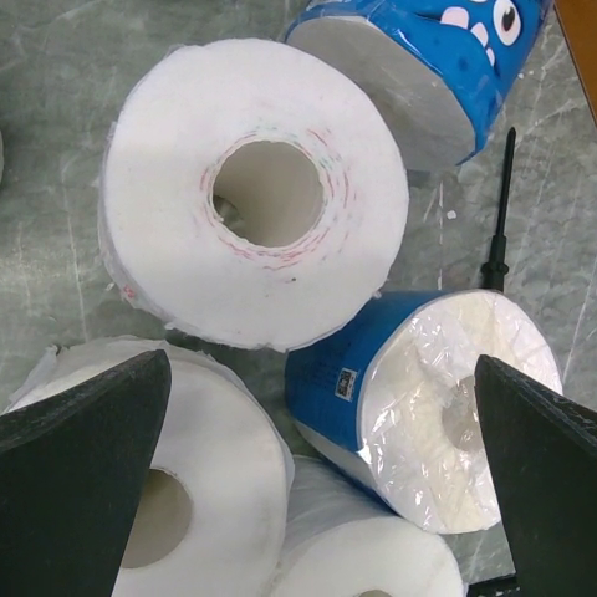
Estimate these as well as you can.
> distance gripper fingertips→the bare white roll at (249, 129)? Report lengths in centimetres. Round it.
9
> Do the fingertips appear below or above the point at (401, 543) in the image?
Above
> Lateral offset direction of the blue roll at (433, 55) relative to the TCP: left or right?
right
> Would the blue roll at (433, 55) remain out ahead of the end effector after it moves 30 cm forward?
Nope
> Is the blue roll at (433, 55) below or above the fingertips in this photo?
Above
